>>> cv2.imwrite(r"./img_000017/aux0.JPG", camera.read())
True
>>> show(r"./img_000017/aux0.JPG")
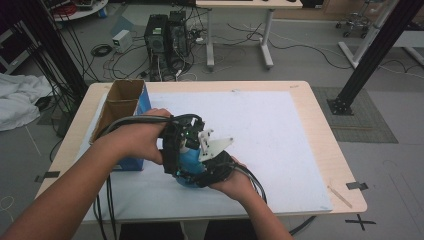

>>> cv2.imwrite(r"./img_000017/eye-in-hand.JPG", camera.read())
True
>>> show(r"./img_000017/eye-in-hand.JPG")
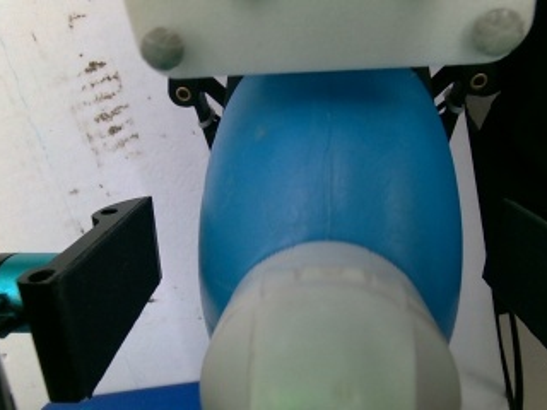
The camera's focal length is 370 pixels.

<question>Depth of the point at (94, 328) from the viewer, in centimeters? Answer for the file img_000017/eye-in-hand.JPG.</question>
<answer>7.5cm</answer>
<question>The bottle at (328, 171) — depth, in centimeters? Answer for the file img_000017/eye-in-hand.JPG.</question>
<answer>8.8cm</answer>
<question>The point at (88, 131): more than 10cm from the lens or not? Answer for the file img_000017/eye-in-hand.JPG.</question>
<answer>yes</answer>
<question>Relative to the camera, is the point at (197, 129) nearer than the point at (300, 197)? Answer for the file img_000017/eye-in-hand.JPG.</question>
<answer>no</answer>
